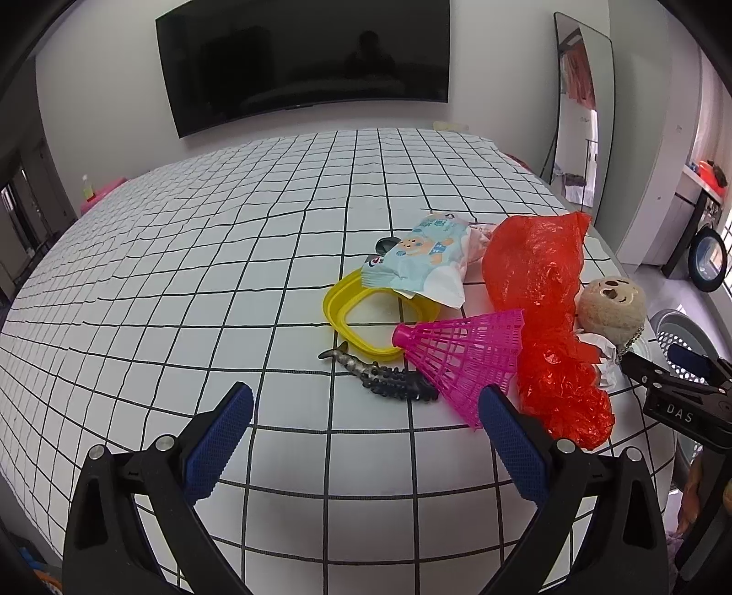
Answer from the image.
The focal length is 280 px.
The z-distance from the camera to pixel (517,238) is 15.2 cm.
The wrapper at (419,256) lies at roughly 16.8 cm from the camera.
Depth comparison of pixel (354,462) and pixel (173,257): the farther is pixel (173,257).
